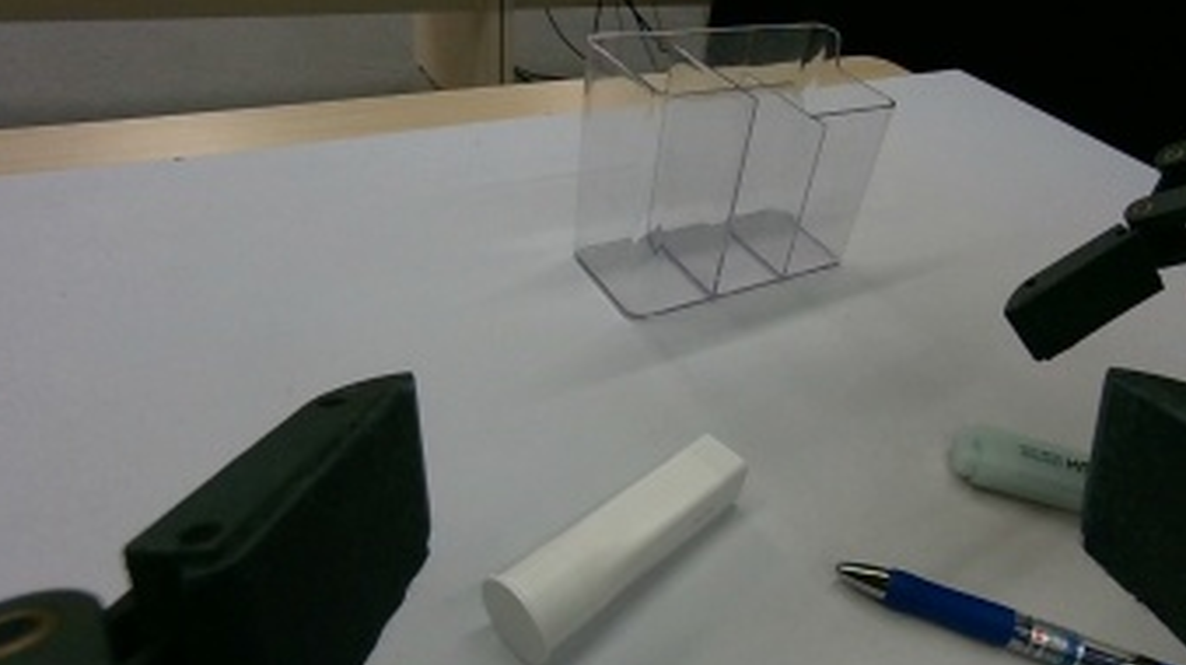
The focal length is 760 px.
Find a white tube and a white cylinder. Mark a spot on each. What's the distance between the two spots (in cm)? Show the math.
White tube: at (1009, 463), depth ~ 27.6 cm
White cylinder: at (554, 589), depth ~ 19.9 cm
Gap across the image ~ 15.3 cm
Depth gap = 27.6 - 19.9 = 7.7 cm
Total distance = sqrt(gap across the image**2 + depth gap**2) = sqrt(15.3**2 + 7.7**2) = 17.1 cm
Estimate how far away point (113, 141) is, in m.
0.413
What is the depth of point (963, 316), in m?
0.372
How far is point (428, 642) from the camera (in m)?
0.206
